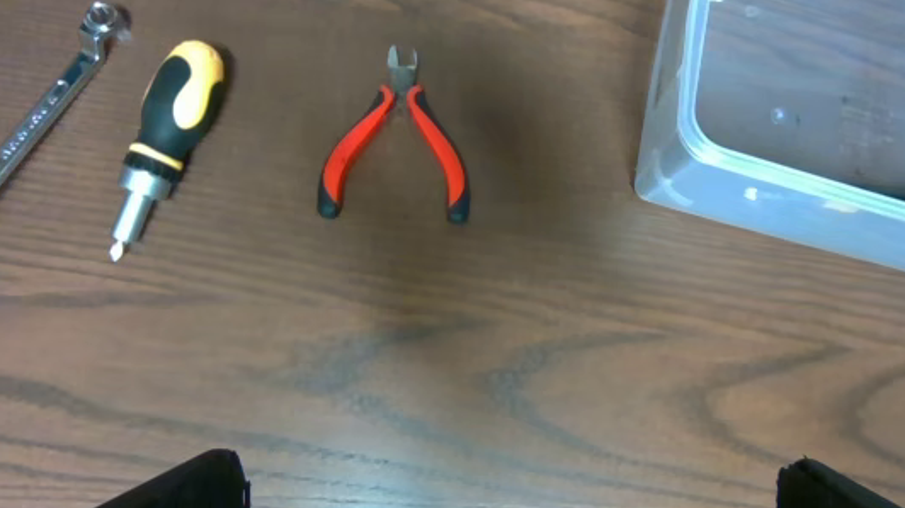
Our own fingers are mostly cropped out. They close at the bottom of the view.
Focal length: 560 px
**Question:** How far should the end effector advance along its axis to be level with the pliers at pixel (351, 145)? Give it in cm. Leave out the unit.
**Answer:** 23.7

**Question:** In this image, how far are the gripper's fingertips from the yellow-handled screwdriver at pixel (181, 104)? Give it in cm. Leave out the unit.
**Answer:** 27.7

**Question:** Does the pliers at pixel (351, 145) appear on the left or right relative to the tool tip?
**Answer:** left

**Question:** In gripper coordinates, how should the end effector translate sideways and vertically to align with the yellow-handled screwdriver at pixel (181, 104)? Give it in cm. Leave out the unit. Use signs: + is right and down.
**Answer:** -16.8, -3.5

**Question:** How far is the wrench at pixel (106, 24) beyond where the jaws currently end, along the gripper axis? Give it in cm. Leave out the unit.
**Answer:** 25.6

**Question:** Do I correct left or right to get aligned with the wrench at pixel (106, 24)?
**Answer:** left

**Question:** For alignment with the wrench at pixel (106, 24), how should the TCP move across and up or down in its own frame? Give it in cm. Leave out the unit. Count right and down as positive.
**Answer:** -22.1, -7.1

